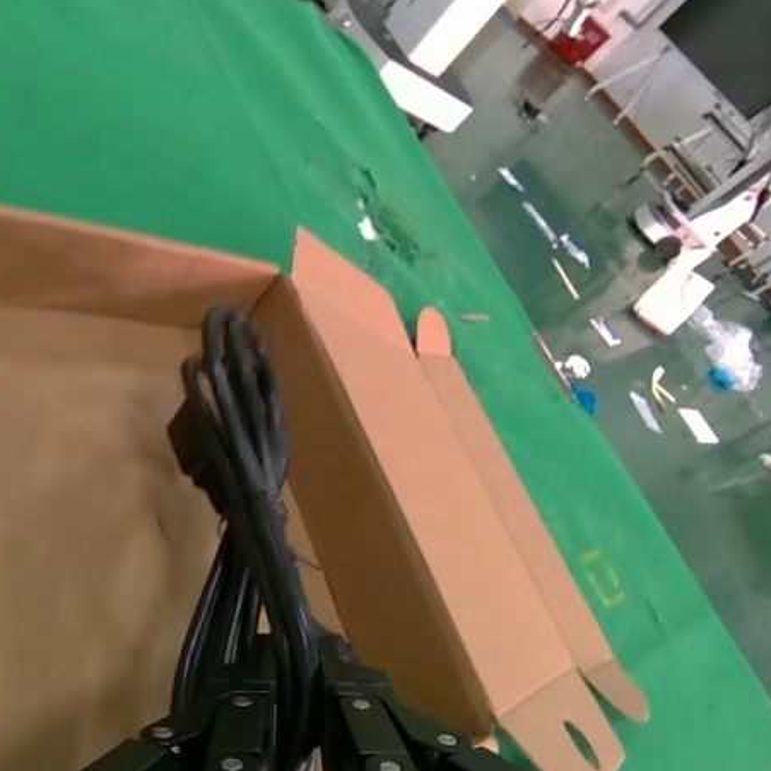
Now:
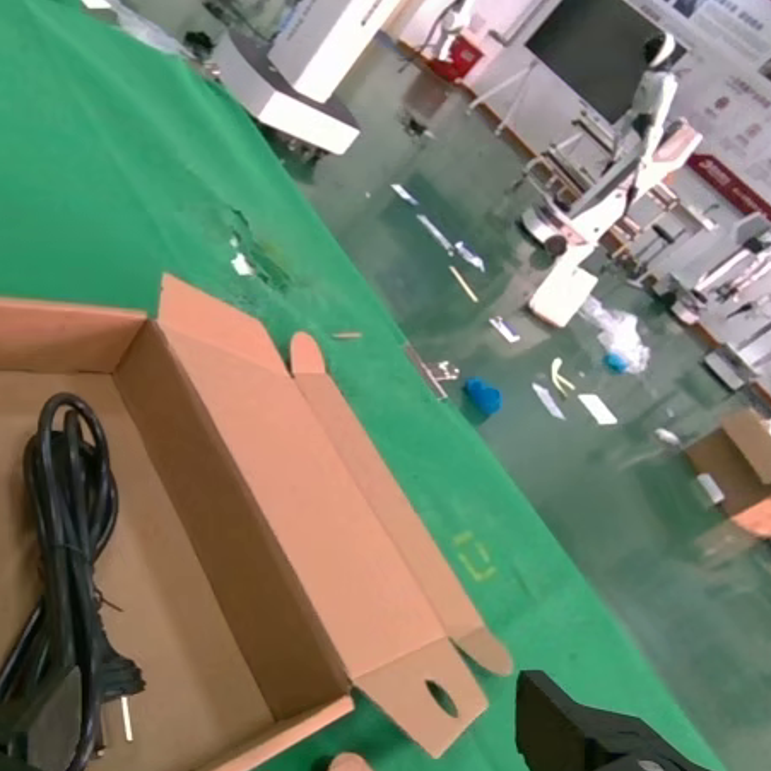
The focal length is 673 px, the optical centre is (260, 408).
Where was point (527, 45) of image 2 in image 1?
[661, 28]
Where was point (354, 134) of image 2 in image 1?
[467, 111]
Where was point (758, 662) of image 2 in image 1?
out of view
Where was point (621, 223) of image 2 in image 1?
[745, 228]
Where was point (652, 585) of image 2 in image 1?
[740, 620]
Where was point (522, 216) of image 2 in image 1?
[634, 213]
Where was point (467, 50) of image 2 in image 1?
[593, 31]
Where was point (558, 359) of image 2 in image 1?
[660, 369]
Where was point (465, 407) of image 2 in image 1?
hidden
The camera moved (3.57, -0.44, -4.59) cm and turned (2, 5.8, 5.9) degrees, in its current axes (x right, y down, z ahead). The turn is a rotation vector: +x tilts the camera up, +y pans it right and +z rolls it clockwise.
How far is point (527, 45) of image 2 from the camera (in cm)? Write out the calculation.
Same point in image 1: (661, 28)
Lens distortion: small
Corrected for the turn = (661, 28) rotated by (-2, -5.8, -5.9) degrees = (531, 43)
Shift in x = 531 − 527 = 4 px, too small to triangulate
Depth by eye ≈ 672.3 cm
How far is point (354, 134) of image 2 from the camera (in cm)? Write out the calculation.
Same point in image 1: (467, 111)
Lens distortion: small
Corrected for the turn = (467, 111) rotated by (-2, -5.8, -5.9) degrees = (363, 130)
Shift in x = 363 − 354 = 9 px, too small to triangulate
Depth by eye ≈ 298.6 cm
